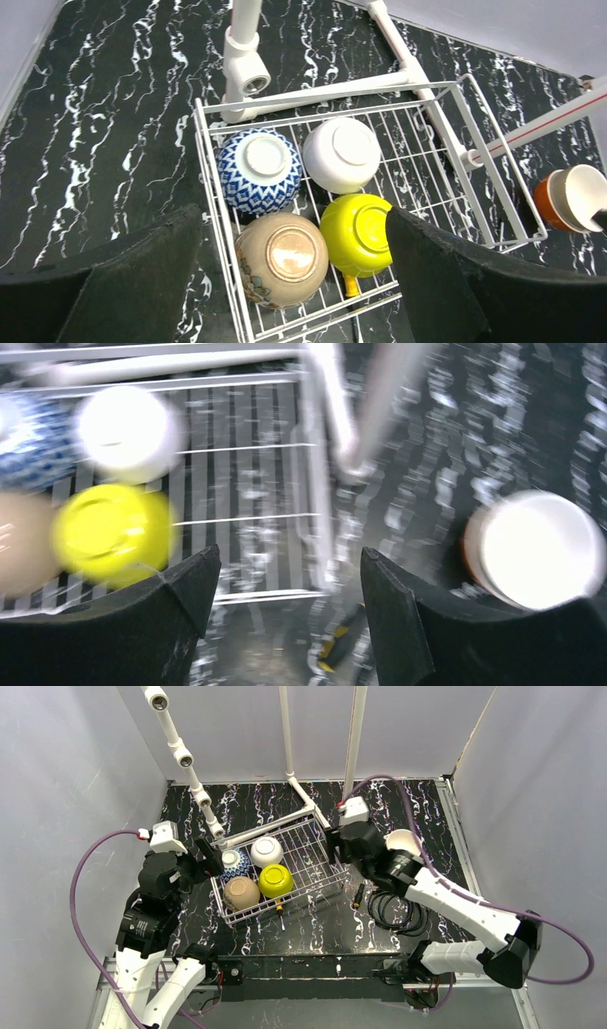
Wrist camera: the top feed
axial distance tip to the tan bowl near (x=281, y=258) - 0.06 m
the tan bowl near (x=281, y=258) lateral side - left
